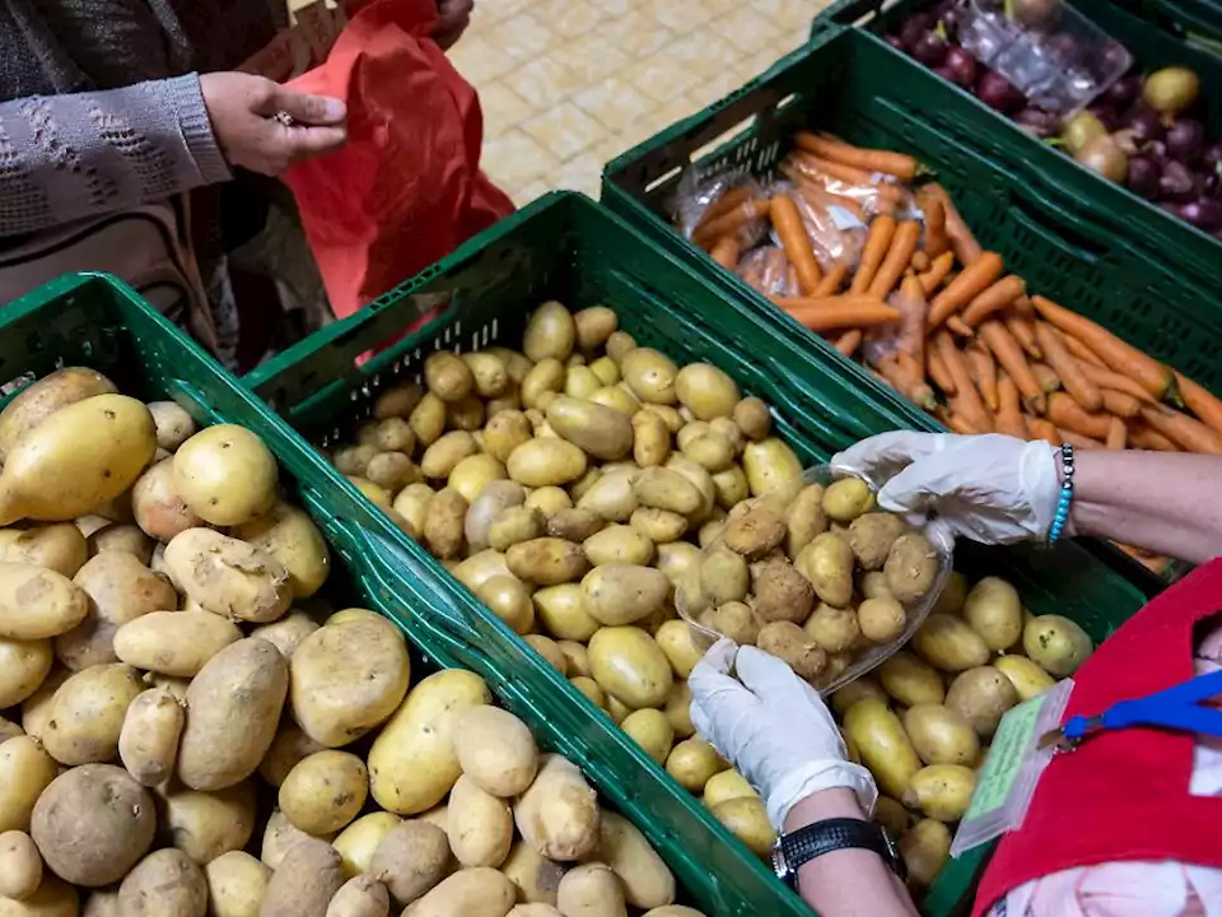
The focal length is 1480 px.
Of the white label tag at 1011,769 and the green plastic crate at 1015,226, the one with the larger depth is the green plastic crate.
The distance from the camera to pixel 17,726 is 0.71 meters.
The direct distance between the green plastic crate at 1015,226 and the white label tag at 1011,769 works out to 0.62 meters.
